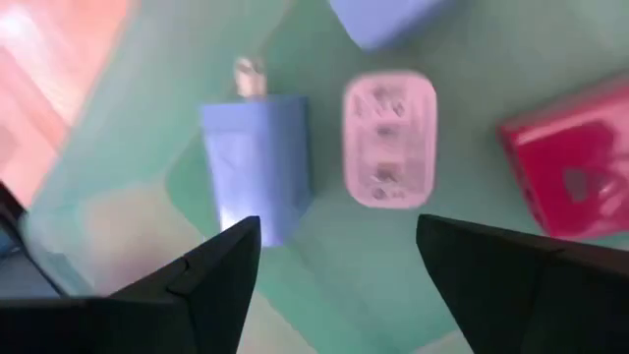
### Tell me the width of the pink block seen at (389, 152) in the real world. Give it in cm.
approximately 2.8 cm

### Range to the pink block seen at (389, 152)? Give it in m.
approximately 0.098 m

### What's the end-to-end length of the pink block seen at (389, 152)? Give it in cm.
approximately 4.2 cm

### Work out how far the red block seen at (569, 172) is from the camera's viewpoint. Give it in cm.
approximately 10.2 cm

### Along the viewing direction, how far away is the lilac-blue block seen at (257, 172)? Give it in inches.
approximately 4.6 in

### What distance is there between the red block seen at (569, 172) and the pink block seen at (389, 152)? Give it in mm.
approximately 60 mm

